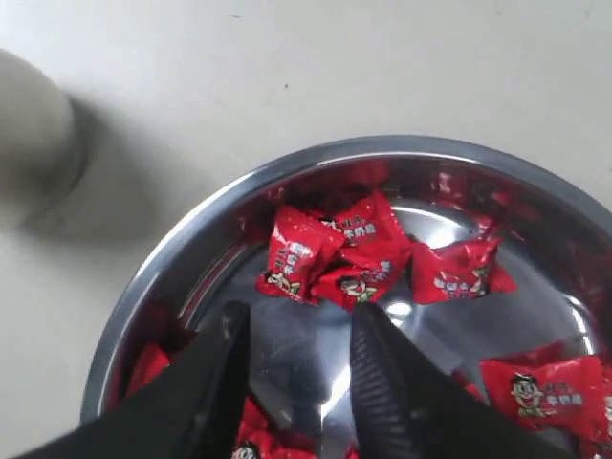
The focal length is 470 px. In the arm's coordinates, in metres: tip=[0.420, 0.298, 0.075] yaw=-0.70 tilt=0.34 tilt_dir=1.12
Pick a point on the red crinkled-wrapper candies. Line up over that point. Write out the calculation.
Red crinkled-wrapper candies: pixel (359, 252)
Going straight down, the gripper lands at: (315, 283)
Error right in the image ≈ 0.017 m
Error up in the image ≈ 0.013 m
Image right, in the arm's axes = (cos(yaw), sin(yaw)) = (cos(-0.70), sin(-0.70)) = (0.765, -0.644)
Image up, in the arm's axes = (-sin(yaw), cos(yaw)) = (0.644, 0.765)
Move = error right * image right + error up * image up = 0.017 * (0.765, -0.644) + 0.013 * (0.644, 0.765) = (0.021, -0.001) m
Goal = tip + move = (0.420, 0.298) + (0.021, -0.001) = (0.441, 0.297) m
Length of the move = sqrt(0.021^2 + (-0.001)^2) = 0.021 m
Lined up before moving (within 0.02 m)? 0.021 >= 0.02, so no
